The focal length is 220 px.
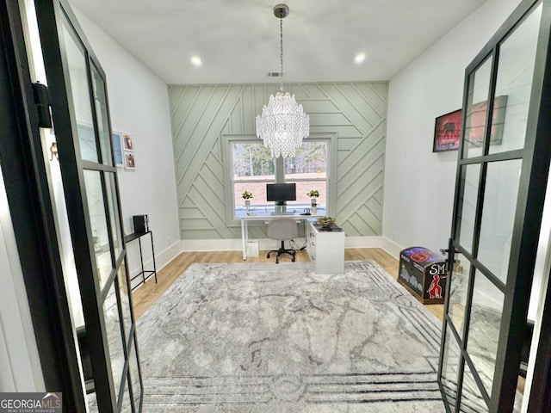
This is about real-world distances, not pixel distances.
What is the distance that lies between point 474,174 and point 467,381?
108cm

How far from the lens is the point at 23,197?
589mm

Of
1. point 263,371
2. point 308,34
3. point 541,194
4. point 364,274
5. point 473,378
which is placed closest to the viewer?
point 541,194

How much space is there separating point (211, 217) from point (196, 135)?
5.11 ft

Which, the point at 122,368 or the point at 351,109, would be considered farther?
the point at 351,109

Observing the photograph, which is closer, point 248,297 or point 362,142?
point 248,297

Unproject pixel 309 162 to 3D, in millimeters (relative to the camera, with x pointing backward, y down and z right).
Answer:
(-4273, -856, 657)

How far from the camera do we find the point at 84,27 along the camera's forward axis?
2.19m

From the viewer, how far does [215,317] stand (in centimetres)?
231

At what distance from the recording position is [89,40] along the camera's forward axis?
7.36 ft

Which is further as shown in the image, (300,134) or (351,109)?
(351,109)

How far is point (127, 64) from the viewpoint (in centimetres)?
286

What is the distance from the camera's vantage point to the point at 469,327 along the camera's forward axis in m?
1.17

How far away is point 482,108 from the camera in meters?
1.17

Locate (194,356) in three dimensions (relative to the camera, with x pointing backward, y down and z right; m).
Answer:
(-1.81, 1.23, -0.67)

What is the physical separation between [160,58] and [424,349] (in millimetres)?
4455

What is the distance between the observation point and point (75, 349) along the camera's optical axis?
0.70 meters

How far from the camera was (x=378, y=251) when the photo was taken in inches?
164

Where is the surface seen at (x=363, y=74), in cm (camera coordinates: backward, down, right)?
(-367, -219, 146)

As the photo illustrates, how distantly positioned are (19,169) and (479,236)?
1.80 m

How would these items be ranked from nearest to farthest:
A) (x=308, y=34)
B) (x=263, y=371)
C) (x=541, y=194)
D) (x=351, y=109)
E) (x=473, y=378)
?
(x=541, y=194), (x=473, y=378), (x=263, y=371), (x=308, y=34), (x=351, y=109)

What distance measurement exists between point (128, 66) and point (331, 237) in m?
3.52

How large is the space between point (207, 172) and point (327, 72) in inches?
106
